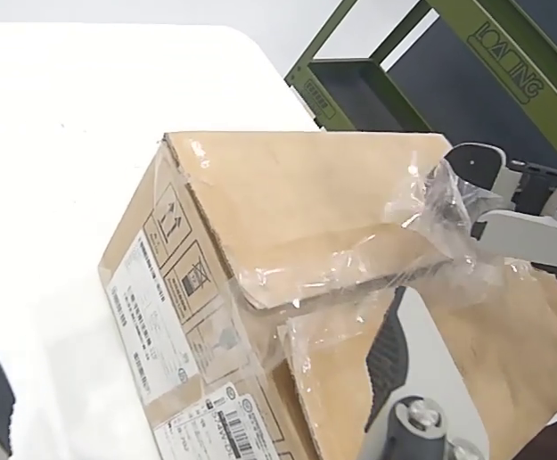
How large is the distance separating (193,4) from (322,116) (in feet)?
4.116

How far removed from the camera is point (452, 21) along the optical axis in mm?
893

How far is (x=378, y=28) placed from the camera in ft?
10.119

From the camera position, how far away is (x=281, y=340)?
8.46 inches

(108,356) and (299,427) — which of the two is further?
(108,356)

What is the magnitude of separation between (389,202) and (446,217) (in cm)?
5.3

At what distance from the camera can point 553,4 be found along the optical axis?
1267 millimetres

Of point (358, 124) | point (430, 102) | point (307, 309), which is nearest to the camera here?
point (307, 309)

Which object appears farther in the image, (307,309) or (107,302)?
(107,302)

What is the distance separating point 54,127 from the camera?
0.403 meters

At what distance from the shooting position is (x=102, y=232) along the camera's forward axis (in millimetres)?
373

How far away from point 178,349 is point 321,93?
95.1cm

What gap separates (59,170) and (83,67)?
15.8cm

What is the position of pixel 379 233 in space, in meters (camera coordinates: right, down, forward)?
(0.066, 0.003, 0.309)

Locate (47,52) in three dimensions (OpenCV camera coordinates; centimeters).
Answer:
(-25.5, -20.2, 44.8)

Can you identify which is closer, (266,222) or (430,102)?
(266,222)

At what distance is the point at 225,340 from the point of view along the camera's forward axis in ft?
0.733

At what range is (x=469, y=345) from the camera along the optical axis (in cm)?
30.4

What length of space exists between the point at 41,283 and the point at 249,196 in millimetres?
191

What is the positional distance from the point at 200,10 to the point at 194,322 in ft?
6.777

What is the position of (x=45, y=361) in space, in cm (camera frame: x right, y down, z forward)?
(-17.1, 9.8, 28.4)

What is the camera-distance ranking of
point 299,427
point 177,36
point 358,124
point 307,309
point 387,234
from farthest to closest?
point 358,124 > point 177,36 > point 387,234 > point 307,309 > point 299,427

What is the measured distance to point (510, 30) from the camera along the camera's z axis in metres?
1.127
